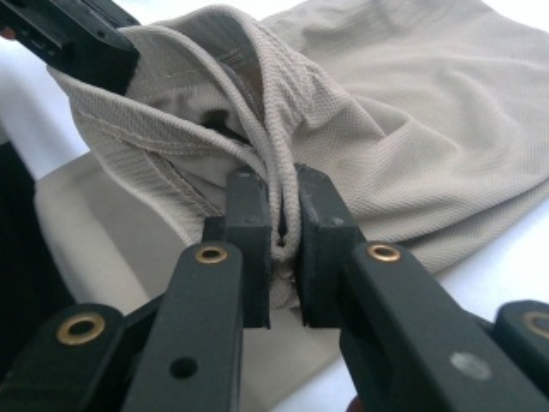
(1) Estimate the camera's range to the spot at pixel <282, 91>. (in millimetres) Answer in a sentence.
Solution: The z-distance from the camera to the spot at pixel <282, 91> is 112 mm.
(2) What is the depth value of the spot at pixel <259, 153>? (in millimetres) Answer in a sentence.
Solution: Seen from the camera, the spot at pixel <259, 153> lies at a depth of 106 mm.
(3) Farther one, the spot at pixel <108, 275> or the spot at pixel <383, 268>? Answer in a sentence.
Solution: From the camera's viewpoint, the farther of the spot at pixel <108, 275> and the spot at pixel <383, 268> is the spot at pixel <108, 275>.
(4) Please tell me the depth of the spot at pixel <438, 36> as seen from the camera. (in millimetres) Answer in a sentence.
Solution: The distance from the camera to the spot at pixel <438, 36> is 244 mm.
